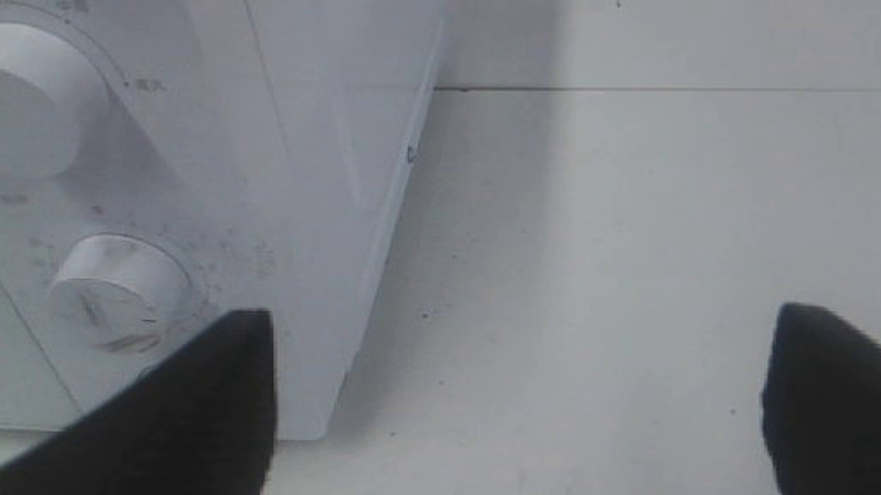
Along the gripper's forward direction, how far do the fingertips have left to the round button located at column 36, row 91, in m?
0.100

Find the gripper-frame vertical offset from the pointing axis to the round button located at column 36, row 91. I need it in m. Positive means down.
-0.010

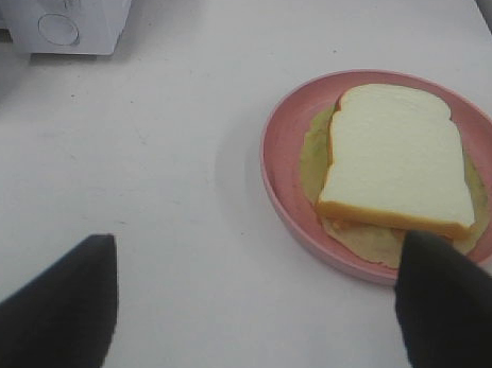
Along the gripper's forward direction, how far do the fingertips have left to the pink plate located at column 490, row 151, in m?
0.303

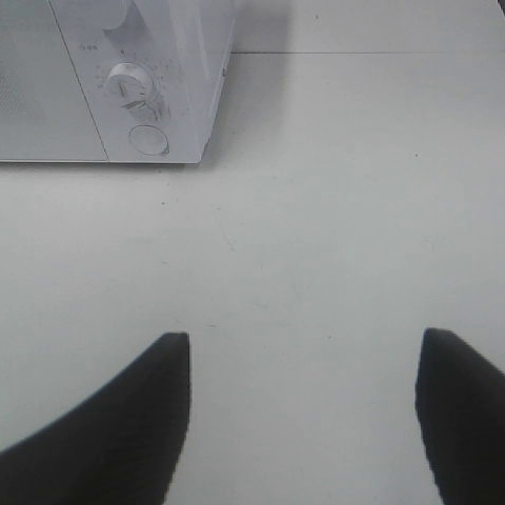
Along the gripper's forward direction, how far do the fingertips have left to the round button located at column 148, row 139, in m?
0.408

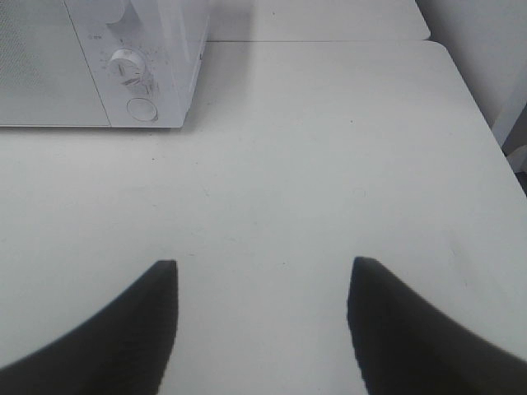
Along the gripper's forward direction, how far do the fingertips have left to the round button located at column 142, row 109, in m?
0.408

